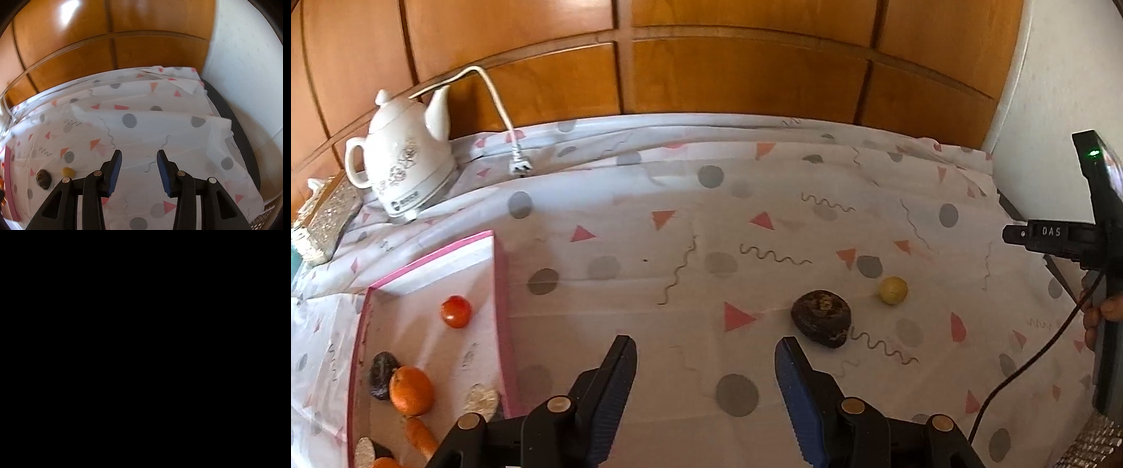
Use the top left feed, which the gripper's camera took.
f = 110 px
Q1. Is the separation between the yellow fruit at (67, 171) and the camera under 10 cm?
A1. no

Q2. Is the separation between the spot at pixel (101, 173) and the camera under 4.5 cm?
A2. no

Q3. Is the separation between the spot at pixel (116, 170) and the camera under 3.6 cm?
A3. no

